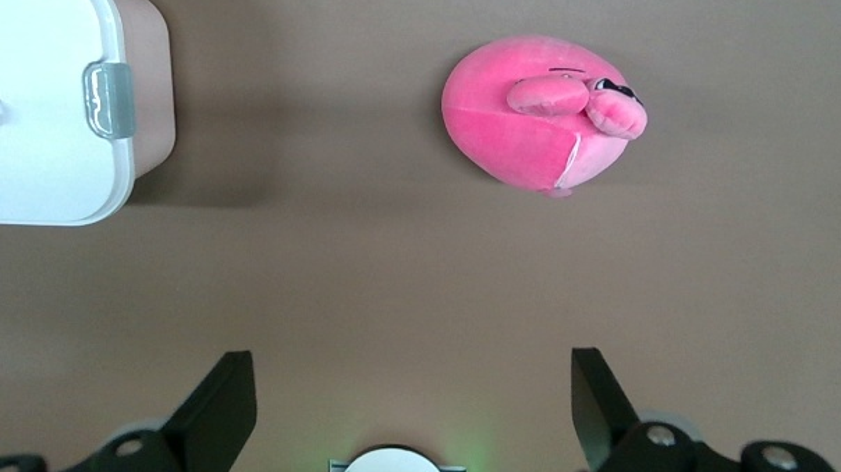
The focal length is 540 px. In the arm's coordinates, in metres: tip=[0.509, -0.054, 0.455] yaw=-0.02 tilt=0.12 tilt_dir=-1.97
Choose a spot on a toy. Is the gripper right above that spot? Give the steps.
Toy: at (539, 112)
Going straight down, the gripper lands at: (451, 135)
Error right in the picture: about 0.072 m
Error up in the picture: about 0.036 m
Picture right, in the arm's axes = (cos(yaw), sin(yaw)) = (cos(-0.02), sin(-0.02)) = (1.000, -0.020)
Picture up, in the arm's axes = (-sin(yaw), cos(yaw)) = (0.020, 1.000)
Move = error right * picture right + error up * picture up = 0.072 * (1.000, -0.020) + 0.036 * (0.020, 1.000) = (0.073, 0.035) m
Target = tip + move = (0.509, -0.054) + (0.073, 0.035) = (0.582, -0.019) m
Distance to move = sqrt(0.073^2 + 0.035^2) = 0.081 m
Lined up (within 0.02 m)? 0.081 >= 0.02, so no
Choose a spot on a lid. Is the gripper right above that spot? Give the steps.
Lid: at (66, 84)
Going straight down, the gripper lands at: (451, 135)
Error right in the picture: about -0.324 m
Error up in the picture: about 0.060 m
Picture right, in the arm's axes = (cos(yaw), sin(yaw)) = (cos(-0.02), sin(-0.02)) = (1.000, -0.020)
Picture up, in the arm's axes = (-sin(yaw), cos(yaw)) = (0.020, 1.000)
Move = error right * picture right + error up * picture up = -0.324 * (1.000, -0.020) + 0.060 * (0.020, 1.000) = (-0.323, 0.066) m
Target = tip + move = (0.509, -0.054) + (-0.323, 0.066) = (0.186, 0.012) m
Distance to move = sqrt((-0.323)^2 + 0.066^2) = 0.330 m
Lined up (within 0.02 m)? 0.330 >= 0.02, so no
